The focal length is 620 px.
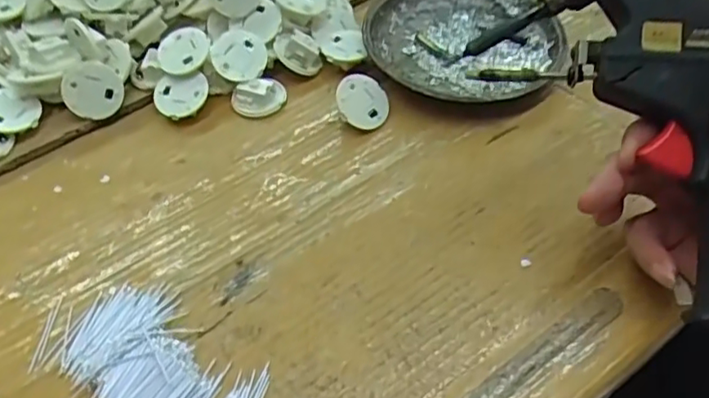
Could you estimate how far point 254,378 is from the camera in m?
0.310

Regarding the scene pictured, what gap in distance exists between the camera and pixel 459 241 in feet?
1.200

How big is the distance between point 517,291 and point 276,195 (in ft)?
0.506

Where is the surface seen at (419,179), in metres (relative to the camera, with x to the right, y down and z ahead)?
(0.041, -0.013, 0.394)

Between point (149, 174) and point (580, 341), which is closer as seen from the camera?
point (580, 341)

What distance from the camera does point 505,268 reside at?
0.347m

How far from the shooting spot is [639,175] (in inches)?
12.12

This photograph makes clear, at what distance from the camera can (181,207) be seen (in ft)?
1.277

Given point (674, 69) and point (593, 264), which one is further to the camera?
point (593, 264)

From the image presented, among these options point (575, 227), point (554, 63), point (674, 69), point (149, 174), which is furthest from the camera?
point (554, 63)

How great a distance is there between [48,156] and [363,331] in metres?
0.259

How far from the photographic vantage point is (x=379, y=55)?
1.505 feet

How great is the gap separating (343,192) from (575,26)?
235mm

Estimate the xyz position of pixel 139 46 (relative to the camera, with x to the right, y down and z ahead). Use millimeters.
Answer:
(-162, -115, 468)

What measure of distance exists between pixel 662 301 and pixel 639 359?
0.126ft

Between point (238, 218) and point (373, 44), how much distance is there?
0.563ft

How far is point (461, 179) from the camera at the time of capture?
397mm

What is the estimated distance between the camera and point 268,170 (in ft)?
1.324

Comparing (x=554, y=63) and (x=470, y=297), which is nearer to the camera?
(x=470, y=297)

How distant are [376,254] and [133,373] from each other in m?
0.144

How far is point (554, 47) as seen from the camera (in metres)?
0.474

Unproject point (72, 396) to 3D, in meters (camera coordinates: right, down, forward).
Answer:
(-0.142, 0.099, 0.311)

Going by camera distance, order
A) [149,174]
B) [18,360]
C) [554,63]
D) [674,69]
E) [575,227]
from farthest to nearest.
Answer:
[554,63], [149,174], [575,227], [18,360], [674,69]
